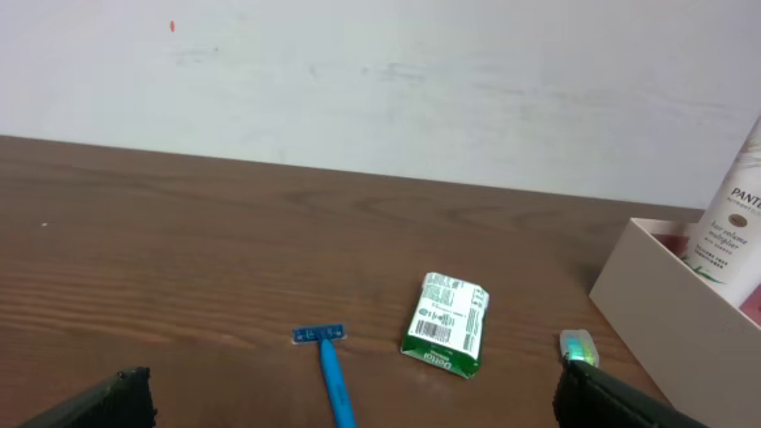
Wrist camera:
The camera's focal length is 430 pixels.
Measured at the fingertips, my distance to the white bottle is 34.4 centimetres.
